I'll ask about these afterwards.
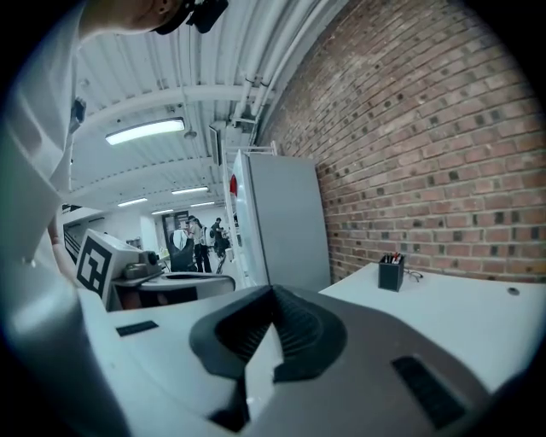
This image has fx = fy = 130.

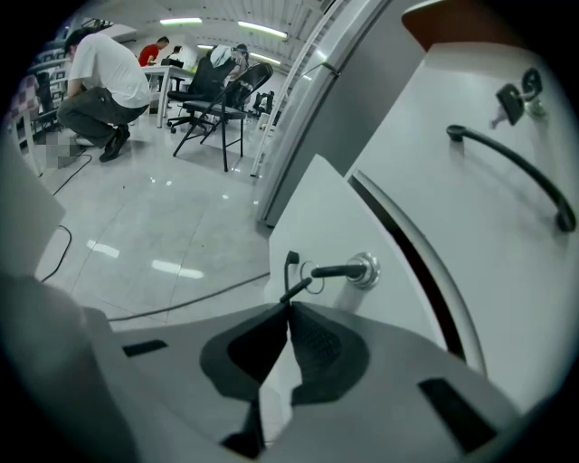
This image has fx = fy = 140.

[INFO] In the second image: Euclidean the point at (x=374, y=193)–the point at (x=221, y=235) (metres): 0.57
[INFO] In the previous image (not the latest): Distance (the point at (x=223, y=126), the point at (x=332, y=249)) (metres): 2.22
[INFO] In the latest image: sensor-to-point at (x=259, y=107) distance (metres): 3.34
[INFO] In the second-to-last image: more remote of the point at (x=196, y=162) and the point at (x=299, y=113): point at (x=196, y=162)
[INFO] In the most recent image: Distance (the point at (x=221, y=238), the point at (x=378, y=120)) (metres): 0.77
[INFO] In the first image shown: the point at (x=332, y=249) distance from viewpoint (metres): 0.95
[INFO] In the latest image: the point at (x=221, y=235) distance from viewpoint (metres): 0.55
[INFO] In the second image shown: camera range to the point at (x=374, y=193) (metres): 0.15
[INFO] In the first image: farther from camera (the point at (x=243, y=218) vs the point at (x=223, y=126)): point at (x=223, y=126)
